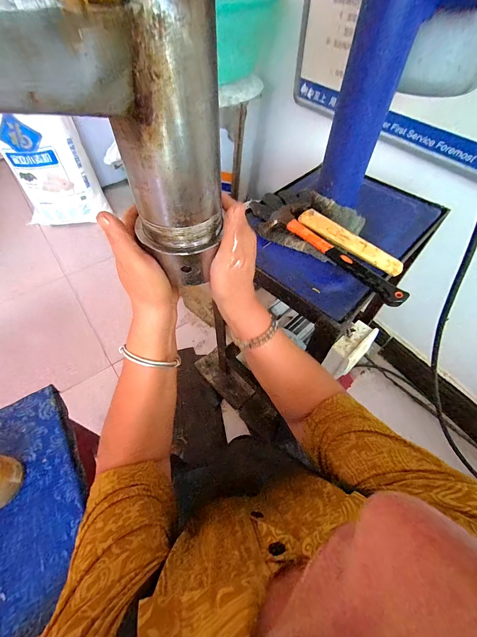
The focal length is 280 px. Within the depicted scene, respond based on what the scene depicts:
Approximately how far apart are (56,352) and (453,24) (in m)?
1.43

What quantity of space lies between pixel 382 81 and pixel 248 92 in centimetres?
57.7

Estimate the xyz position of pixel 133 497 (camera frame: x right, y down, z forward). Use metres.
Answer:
(-0.105, 0.179, 0.276)

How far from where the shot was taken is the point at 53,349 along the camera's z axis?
117.7 centimetres

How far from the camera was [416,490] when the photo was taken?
22.3 cm

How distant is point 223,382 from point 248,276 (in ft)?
2.56

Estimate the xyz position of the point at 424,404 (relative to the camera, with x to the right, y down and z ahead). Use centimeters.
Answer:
(66.8, 30.7, 98.6)

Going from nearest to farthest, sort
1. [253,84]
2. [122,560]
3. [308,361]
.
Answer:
[122,560] → [308,361] → [253,84]

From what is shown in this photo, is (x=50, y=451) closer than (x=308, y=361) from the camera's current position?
No

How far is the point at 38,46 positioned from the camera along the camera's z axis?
0.12m

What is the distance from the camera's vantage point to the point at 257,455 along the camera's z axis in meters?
0.89

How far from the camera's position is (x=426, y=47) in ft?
1.21

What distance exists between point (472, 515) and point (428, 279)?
0.79 metres

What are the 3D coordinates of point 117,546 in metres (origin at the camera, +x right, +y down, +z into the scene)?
(-0.101, 0.190, 0.229)

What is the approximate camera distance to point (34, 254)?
141.4 centimetres

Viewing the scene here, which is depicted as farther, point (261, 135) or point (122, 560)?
point (261, 135)

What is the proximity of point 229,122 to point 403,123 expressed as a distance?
0.47m

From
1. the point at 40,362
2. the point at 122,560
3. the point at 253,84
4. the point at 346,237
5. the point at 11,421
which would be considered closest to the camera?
the point at 122,560

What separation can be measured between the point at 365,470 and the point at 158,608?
199 mm

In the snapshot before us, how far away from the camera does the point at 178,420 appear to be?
0.98m

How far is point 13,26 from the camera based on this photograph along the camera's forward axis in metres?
0.10

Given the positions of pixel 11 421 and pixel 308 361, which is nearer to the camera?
pixel 308 361

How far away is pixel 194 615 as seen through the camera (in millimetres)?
181
